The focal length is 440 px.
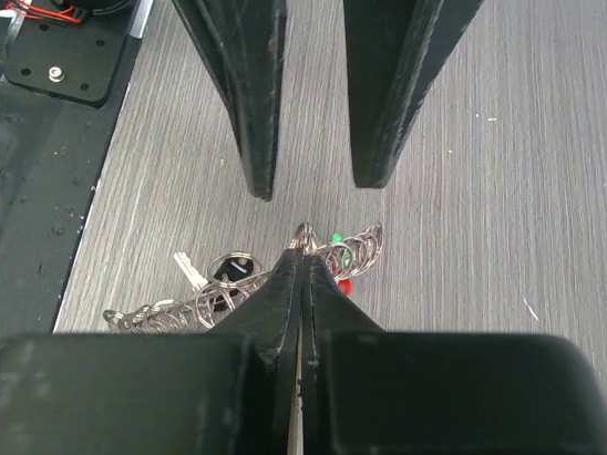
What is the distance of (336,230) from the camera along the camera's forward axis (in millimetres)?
350

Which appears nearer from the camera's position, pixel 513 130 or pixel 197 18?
pixel 197 18

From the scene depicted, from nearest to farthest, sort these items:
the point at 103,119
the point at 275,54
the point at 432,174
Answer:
the point at 275,54
the point at 103,119
the point at 432,174

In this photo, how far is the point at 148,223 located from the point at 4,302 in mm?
100

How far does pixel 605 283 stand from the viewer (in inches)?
16.18

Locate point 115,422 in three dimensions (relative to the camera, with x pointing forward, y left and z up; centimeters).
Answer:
(3.1, 1.3, -1.4)

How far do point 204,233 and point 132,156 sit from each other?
0.257ft

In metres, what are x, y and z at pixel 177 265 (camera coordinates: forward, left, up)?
(0.311, 0.090, -0.027)

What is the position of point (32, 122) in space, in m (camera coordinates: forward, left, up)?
(0.307, 0.193, 0.075)

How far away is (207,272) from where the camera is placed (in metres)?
0.31

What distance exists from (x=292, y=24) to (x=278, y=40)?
0.32 meters

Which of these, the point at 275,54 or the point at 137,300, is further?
the point at 137,300

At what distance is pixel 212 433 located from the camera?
31 millimetres

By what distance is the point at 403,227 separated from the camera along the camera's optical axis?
14.45 inches

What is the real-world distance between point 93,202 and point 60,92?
86 mm

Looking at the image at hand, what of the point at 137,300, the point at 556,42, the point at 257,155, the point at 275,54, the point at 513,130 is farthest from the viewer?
the point at 556,42

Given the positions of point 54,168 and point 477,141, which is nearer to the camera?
point 54,168

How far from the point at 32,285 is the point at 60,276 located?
1.7 cm

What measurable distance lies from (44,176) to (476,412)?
1.101 ft

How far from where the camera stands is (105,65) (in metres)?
0.33

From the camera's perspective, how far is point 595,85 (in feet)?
1.56

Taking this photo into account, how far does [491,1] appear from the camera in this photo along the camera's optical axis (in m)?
0.46

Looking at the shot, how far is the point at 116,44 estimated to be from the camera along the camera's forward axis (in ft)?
1.09
